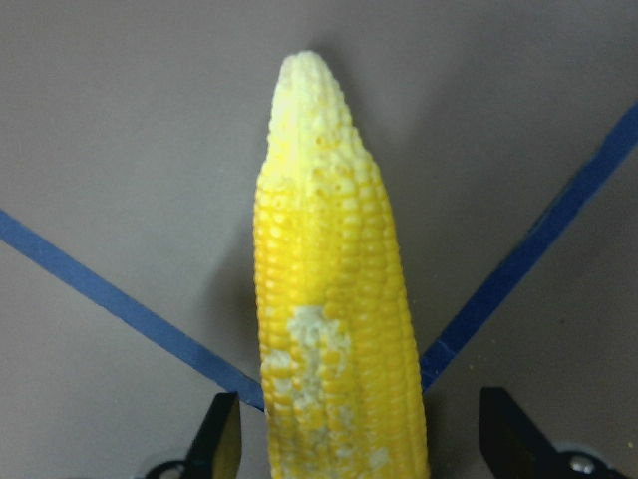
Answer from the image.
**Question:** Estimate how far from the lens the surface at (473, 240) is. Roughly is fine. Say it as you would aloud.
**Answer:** Sixteen centimetres.

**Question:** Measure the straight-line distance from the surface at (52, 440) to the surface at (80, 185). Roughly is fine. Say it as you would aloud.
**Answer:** Ten centimetres.

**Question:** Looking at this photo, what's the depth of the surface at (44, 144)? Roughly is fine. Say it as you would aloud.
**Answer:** Sixteen centimetres.

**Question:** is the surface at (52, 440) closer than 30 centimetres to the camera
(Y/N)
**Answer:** Y.

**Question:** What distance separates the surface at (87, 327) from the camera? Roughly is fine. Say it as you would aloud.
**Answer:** Seventeen centimetres.

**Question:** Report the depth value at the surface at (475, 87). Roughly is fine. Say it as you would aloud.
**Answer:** Fifteen centimetres.

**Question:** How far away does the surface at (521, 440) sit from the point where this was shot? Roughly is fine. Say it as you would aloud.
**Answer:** Twelve centimetres.

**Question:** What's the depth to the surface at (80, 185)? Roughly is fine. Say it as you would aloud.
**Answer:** Sixteen centimetres.

